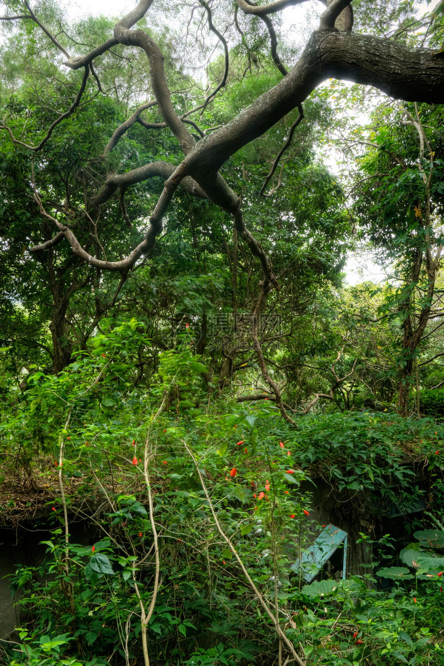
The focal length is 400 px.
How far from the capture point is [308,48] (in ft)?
8.88

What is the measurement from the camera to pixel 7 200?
220 inches

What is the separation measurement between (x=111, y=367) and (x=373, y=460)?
2.56 metres

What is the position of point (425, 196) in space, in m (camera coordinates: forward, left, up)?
(4.85, -2.44, 1.64)

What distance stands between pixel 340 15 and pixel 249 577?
4020 millimetres

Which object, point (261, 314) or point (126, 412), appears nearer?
point (126, 412)

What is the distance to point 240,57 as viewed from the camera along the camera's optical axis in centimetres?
546

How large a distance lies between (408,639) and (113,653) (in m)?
1.25

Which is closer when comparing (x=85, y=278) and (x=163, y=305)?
(x=163, y=305)

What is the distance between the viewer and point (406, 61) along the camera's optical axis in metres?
2.28

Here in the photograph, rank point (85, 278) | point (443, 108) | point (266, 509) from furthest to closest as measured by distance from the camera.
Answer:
point (85, 278) → point (443, 108) → point (266, 509)

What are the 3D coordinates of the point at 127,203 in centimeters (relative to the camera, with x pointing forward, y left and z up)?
(630, 148, 203)

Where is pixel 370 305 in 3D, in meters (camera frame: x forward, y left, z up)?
(8.01, -2.95, 0.55)

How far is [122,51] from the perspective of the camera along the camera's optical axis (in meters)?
6.12

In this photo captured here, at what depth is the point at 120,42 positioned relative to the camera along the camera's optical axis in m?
4.59

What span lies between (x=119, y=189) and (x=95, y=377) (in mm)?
3787

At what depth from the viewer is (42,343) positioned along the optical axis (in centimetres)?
785

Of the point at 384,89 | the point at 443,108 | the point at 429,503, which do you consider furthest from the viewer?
the point at 443,108

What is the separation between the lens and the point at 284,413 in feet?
13.4

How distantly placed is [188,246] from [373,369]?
447 cm

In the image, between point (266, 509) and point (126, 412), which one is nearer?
point (266, 509)

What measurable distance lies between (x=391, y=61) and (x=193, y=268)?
3917mm

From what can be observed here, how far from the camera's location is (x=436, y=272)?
19.3ft
